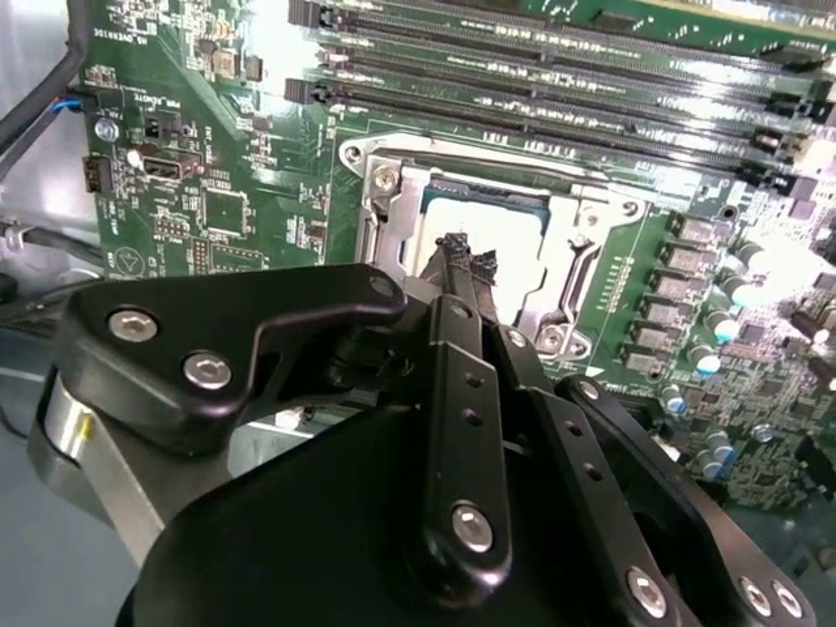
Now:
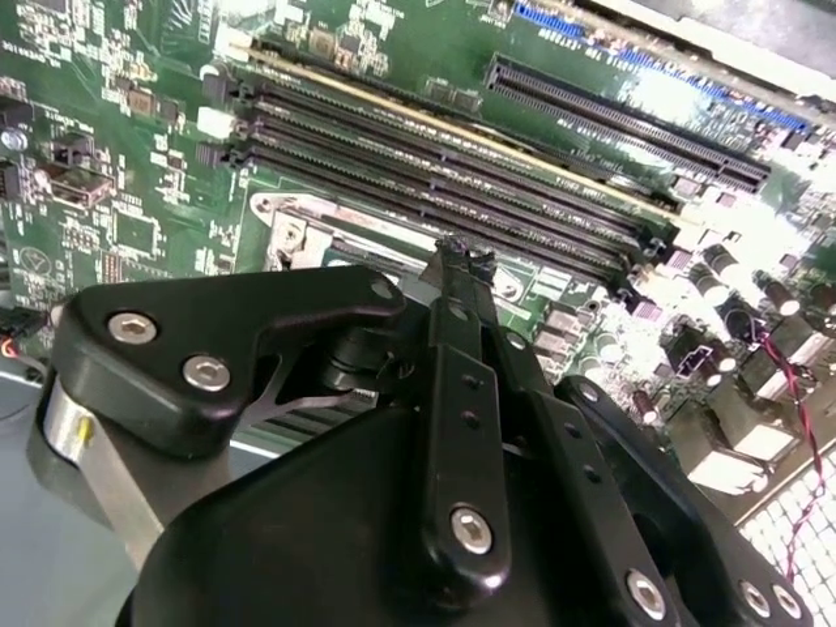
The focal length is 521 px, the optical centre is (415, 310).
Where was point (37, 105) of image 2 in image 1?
[126, 89]
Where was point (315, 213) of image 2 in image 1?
[409, 151]
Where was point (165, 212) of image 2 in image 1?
[253, 182]
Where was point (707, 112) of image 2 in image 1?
out of view
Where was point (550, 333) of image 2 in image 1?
[685, 250]
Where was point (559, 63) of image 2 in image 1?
out of view
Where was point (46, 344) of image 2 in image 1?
hidden
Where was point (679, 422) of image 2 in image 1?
out of view
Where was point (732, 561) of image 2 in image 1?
on the gripper
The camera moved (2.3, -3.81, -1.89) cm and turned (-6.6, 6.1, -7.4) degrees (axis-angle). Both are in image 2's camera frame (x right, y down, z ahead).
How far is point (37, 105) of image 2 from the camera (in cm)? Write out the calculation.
In image 1: (126, 89)
Lens distortion: small
With the camera's turn undone = (126, 89) rotated by (6.6, -6.1, 7.4) degrees = (66, -50)
Parallax in y = -50 − 105 = -155 px
Pixels from centre = -50 − 310 = -360 px
Depth = (focal length × move down − pixels from centre × move ahead) / parallax = (521 × (-3.81) − (-360) × (-1.89)) / (-155) = (-1985.01 − 680.4) / (-155) = -2665.41 / (-155) = 17.2 cm
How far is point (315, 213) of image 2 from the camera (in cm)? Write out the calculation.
In image 1: (409, 151)
Lens distortion: small
With the camera's turn undone = (409, 151) rotated by (6.6, -6.1, 7.4) degrees = (377, 79)
Parallax in y = 79 − 213 = -134 px
Pixels from centre = 79 − 310 = -231 px
Depth = (focal length × move down − pixels from centre × move ahead) / parallax = (521 × (-3.81) − (-231) × (-1.89)) / (-134) = (-1985.01 − 436.59) / (-134) = -2421.6 / (-134) = 18.1 cm
